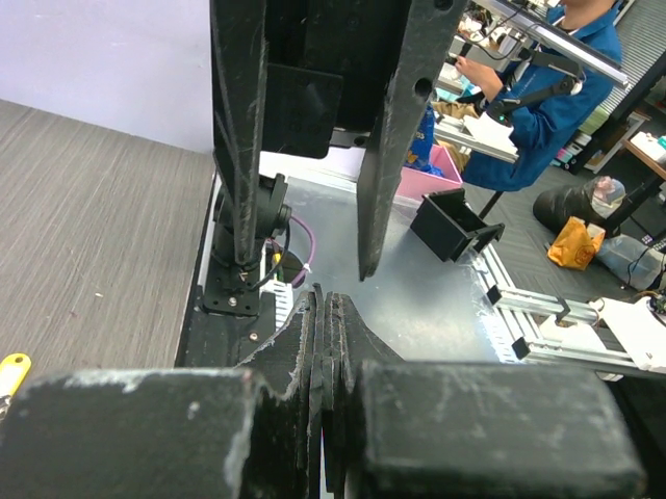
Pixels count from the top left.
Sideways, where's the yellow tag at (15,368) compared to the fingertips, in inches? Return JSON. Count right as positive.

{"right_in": -11}

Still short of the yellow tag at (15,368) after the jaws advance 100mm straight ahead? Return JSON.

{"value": false}

